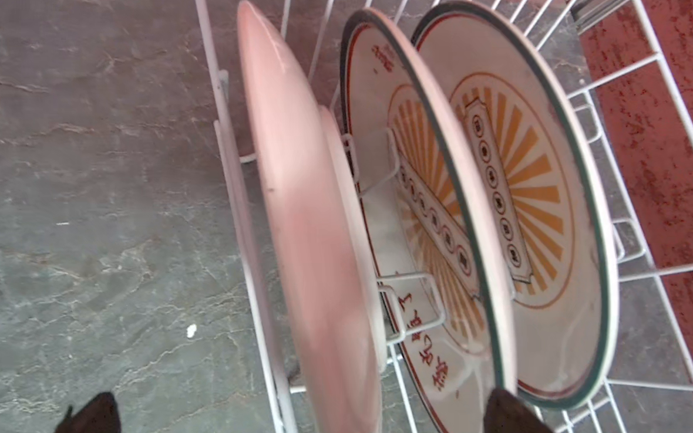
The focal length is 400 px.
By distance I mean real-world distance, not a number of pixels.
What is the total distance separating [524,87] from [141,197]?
21.9cm

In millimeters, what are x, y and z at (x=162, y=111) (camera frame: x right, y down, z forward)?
(-128, -69, 257)

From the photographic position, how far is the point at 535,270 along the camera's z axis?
8.18 inches

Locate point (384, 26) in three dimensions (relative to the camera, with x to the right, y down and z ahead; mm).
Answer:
(12, -61, 135)

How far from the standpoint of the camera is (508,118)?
19.4cm

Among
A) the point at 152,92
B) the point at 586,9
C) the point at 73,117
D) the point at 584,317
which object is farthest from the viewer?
the point at 586,9

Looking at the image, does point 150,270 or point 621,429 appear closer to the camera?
point 150,270

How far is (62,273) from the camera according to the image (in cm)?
21.3

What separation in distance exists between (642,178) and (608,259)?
1.507ft

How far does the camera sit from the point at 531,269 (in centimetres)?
21.1

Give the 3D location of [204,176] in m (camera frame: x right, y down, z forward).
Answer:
(-0.099, -0.026, 0.261)

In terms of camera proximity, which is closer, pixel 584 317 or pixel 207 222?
pixel 584 317

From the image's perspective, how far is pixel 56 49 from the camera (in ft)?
0.769

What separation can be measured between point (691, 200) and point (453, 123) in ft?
1.601

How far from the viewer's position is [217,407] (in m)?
0.237

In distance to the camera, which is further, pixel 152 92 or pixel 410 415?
pixel 410 415

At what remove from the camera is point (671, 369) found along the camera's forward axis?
0.417m

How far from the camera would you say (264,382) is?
252 mm

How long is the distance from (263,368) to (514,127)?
19.2 cm

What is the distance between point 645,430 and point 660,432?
18 millimetres

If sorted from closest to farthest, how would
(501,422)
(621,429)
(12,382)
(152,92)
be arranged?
(501,422) < (12,382) < (152,92) < (621,429)

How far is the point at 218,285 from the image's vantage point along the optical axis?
0.251 meters
